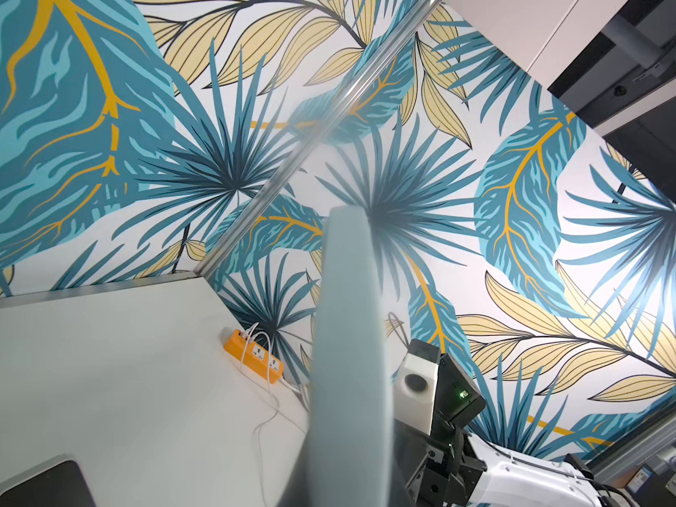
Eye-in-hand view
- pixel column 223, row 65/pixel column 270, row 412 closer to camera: pixel column 223, row 65
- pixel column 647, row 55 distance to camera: 158.1 cm
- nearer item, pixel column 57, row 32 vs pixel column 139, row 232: pixel column 57, row 32
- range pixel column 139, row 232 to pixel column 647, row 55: 259.8 cm
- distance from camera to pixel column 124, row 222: 52.6 cm
